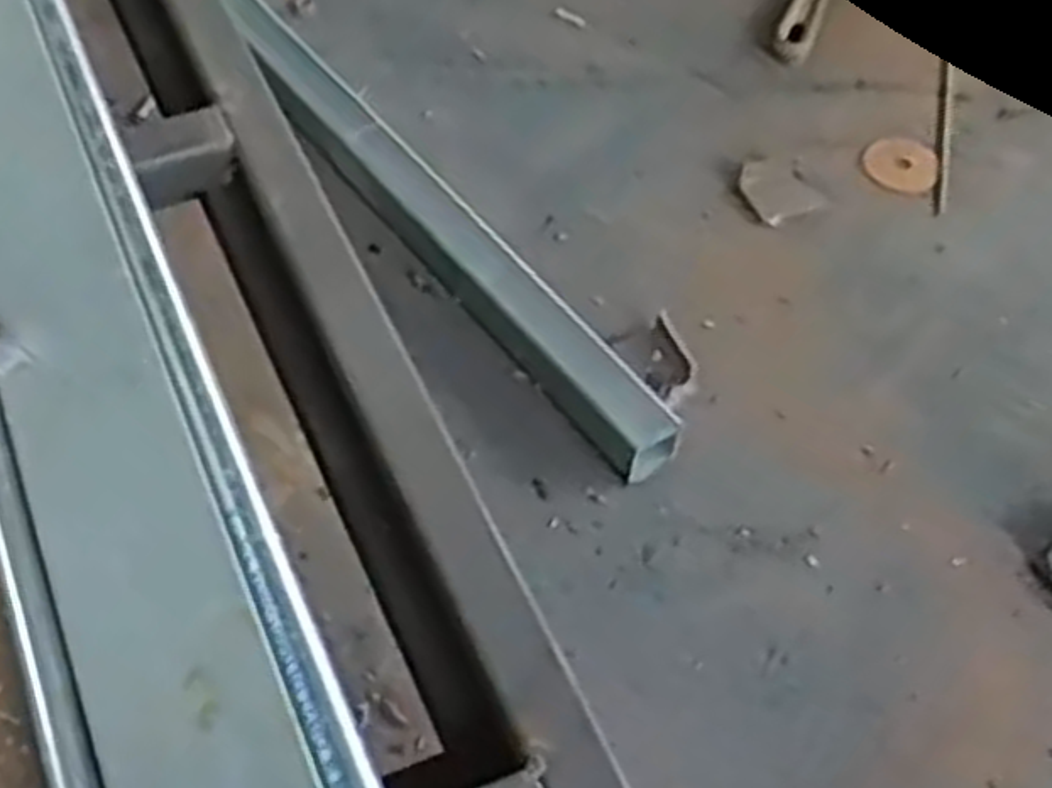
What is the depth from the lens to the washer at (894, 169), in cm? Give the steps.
Edge pixels: (860, 165), (938, 165)
Actual size parallel to the image plane ~ 6.4 cm
Apparent size = 938 - 860 = 78 px
Focal length ~ 1220 px
Distance = focal length * actual size / apparent size = 1220 * 6.4 / 78 = 100.1 cm
